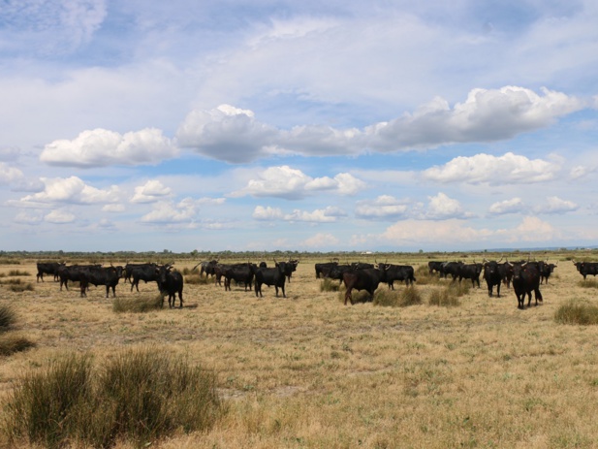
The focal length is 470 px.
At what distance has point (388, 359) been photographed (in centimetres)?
1265

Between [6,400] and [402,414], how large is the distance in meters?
6.64

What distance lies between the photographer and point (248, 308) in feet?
76.5

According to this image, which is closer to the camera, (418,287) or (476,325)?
(476,325)

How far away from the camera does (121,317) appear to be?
20.3 m

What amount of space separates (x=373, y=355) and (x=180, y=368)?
21.7 ft

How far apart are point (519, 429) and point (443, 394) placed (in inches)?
90.9

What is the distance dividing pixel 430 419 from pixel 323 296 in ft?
70.7

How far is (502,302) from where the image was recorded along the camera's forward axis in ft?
80.1

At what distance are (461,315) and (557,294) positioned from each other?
36.5ft

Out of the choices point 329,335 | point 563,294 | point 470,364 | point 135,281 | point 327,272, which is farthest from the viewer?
point 327,272

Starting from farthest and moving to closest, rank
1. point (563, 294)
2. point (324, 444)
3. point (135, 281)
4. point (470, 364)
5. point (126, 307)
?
1. point (135, 281)
2. point (563, 294)
3. point (126, 307)
4. point (470, 364)
5. point (324, 444)

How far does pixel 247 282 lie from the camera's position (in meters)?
34.9

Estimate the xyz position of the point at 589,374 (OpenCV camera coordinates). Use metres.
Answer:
(6.25, 3.24, 10.11)

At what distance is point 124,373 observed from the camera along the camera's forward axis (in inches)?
287

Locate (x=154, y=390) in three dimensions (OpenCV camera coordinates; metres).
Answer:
(-2.21, 2.54, 7.21)

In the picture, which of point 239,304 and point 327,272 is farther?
point 327,272

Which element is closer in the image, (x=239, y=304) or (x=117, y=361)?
(x=117, y=361)

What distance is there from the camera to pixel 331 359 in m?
12.7

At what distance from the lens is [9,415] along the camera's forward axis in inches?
263

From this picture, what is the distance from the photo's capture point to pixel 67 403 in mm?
6814

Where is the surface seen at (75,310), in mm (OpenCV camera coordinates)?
(-10551, 4076, 22207)

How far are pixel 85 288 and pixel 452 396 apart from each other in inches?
1098
